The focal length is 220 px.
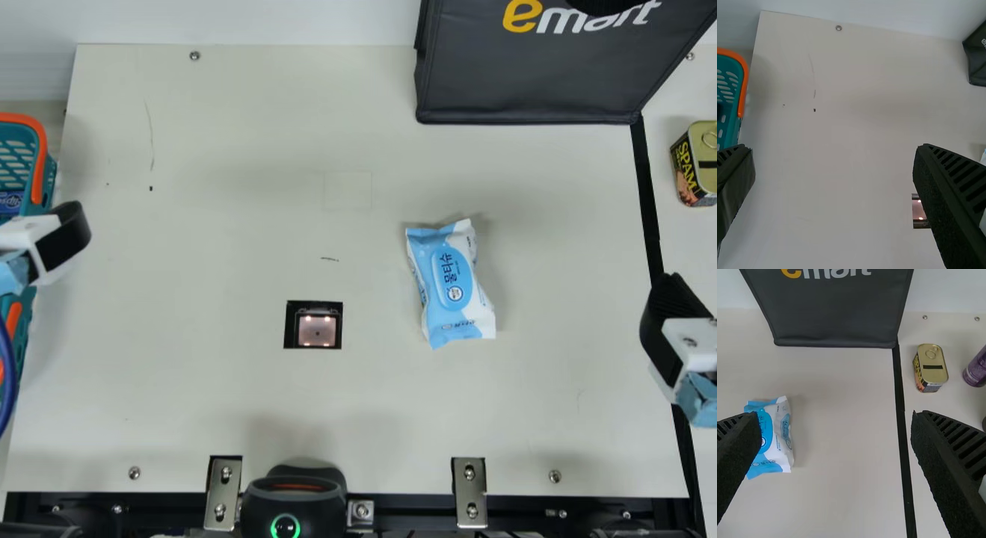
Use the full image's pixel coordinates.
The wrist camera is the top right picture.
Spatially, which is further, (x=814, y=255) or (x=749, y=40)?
(x=749, y=40)

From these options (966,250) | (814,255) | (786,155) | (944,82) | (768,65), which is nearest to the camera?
(966,250)

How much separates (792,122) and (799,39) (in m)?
0.186

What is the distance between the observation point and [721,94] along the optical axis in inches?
18.80

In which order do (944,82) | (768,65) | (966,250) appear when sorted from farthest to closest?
(944,82) > (768,65) > (966,250)

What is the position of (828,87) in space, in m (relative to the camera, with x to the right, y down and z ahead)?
(-0.047, -0.095, 0.438)

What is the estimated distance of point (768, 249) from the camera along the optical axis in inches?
13.24

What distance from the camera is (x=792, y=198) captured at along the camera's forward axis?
0.365 m

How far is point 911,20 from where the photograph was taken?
1.609 ft

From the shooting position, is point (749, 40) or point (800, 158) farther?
point (749, 40)

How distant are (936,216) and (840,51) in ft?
1.443

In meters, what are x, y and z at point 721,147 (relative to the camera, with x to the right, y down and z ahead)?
(-0.300, 0.029, 0.499)

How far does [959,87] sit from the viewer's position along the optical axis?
1.655 ft

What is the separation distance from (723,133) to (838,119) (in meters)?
0.291

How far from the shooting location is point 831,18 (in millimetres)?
482

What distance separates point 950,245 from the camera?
0.246 ft

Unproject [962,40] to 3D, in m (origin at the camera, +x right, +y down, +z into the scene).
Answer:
(0.281, -0.237, 0.546)

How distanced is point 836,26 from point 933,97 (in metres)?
0.268

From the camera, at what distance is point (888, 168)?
0.414 metres

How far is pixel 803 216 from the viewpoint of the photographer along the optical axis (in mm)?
360

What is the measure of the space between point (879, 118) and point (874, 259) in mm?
253

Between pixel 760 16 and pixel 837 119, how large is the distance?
0.281 m

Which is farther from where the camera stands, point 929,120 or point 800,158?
point 929,120
